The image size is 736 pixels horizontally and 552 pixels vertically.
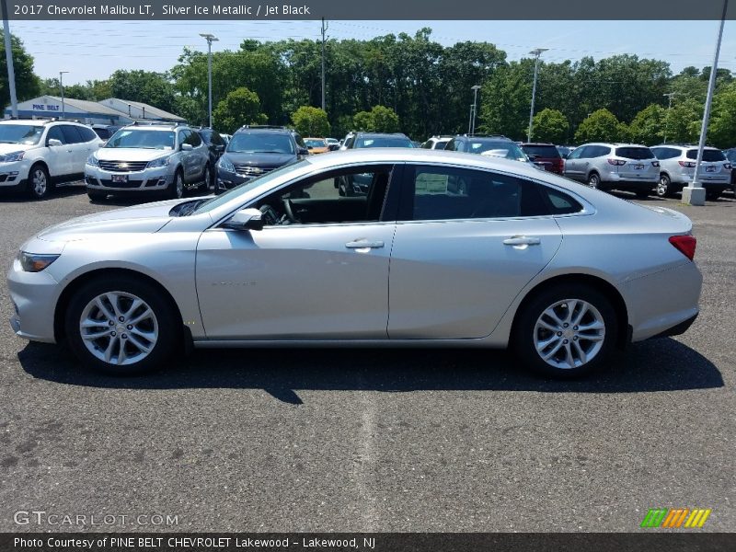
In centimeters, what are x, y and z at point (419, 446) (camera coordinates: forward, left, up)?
(359, -29, -97)

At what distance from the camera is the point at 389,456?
3484 millimetres

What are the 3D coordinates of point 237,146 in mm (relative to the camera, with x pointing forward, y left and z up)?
(14281, 2945, 2924)

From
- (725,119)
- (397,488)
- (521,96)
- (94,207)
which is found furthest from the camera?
(521,96)

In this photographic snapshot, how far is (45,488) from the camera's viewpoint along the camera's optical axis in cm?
307

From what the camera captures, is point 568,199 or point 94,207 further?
point 94,207

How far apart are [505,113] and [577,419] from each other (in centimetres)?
7124

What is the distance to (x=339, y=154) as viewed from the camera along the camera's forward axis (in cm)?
481

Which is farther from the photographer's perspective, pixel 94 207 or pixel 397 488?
pixel 94 207

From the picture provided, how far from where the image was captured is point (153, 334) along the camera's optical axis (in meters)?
4.39

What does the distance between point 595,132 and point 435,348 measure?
5675cm

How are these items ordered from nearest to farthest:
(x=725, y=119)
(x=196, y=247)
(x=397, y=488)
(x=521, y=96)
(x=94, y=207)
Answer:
(x=397, y=488)
(x=196, y=247)
(x=94, y=207)
(x=725, y=119)
(x=521, y=96)

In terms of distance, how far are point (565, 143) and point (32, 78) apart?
5497 cm

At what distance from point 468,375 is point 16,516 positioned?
2.98 m

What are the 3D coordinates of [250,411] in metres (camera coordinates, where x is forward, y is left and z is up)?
(3.96, 0.74, -0.85)

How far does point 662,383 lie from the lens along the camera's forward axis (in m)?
4.67

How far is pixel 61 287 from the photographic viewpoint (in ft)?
14.1

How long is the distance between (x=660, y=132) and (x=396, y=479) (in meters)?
61.7

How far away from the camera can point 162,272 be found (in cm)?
427

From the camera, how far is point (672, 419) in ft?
13.4

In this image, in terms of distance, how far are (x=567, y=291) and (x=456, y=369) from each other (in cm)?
101

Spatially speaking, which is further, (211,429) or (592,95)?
(592,95)

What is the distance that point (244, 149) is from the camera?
14164 millimetres
